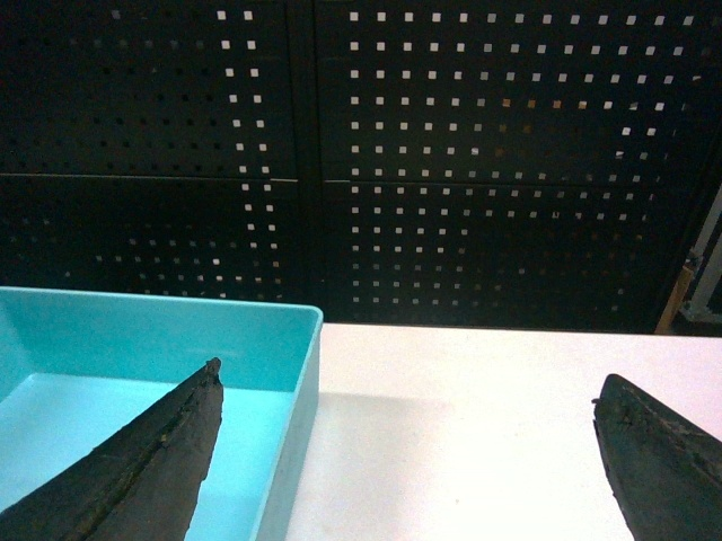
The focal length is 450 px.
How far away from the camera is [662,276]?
80.7 cm

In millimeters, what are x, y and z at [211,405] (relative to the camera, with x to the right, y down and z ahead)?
(-33, 27, 94)

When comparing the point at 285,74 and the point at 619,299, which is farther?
the point at 619,299

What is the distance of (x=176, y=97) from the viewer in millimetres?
673

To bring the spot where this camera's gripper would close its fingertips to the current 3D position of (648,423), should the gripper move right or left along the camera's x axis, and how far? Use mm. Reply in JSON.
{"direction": "right", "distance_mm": 42}

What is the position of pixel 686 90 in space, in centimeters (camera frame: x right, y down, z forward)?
(45.7, -27.3, 64.7)

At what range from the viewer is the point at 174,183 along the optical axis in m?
0.75

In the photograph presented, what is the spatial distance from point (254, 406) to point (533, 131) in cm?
56.0

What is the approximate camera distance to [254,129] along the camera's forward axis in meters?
0.69

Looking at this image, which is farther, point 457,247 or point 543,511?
point 457,247

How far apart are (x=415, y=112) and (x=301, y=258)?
316 millimetres

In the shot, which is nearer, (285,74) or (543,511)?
(543,511)

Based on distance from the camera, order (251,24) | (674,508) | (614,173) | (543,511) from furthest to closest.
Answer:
1. (614,173)
2. (251,24)
3. (543,511)
4. (674,508)

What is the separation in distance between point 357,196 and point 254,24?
0.937 ft

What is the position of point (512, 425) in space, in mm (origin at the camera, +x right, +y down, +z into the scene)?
(130, 133, 408)

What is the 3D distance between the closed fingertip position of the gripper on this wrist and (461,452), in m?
0.32

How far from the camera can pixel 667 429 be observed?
0.08m

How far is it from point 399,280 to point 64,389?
0.53 meters

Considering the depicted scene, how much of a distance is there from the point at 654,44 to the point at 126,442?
777 millimetres

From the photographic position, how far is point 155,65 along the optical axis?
65.1 centimetres

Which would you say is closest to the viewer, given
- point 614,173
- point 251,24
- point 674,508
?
point 674,508

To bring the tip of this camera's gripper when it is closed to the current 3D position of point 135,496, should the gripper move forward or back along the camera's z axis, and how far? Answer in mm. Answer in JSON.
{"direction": "back", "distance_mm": 32}

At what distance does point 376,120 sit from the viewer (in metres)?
0.68

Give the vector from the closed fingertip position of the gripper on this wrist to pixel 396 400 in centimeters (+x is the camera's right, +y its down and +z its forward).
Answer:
(1.7, 9.4, 33.3)

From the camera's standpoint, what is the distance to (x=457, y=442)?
0.39 m

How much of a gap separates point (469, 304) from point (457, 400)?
1.419 ft

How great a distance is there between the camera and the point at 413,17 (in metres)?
0.60
